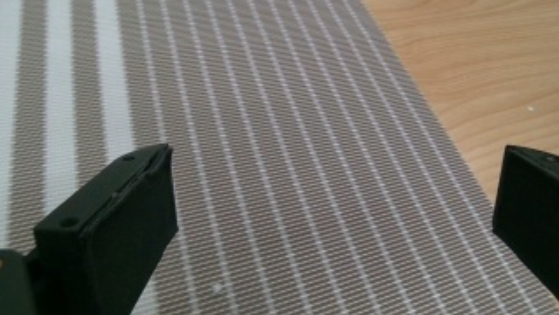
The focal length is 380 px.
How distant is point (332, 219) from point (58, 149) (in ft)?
0.380

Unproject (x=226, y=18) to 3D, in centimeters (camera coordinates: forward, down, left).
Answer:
(21.8, -8.1, 3.0)

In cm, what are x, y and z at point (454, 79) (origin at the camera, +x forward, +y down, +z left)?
(22.1, -4.7, -10.5)

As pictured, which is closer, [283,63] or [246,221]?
[246,221]

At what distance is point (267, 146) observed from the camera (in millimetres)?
175

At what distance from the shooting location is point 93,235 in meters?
0.065

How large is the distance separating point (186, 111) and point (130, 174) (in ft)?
0.336

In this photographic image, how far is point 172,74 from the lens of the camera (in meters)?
0.190

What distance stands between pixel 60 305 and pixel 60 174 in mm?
102

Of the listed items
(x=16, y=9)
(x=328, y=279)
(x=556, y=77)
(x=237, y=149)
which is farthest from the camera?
(x=556, y=77)

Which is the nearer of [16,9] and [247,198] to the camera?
[247,198]

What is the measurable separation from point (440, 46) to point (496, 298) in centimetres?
15.5

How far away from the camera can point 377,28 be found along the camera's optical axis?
0.772 feet

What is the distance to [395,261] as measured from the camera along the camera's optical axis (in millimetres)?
154

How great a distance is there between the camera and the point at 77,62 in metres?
0.185

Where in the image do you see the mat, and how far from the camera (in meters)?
(263, 142), 0.176 meters

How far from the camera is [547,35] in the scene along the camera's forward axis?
0.860 feet

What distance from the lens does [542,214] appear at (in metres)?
0.079
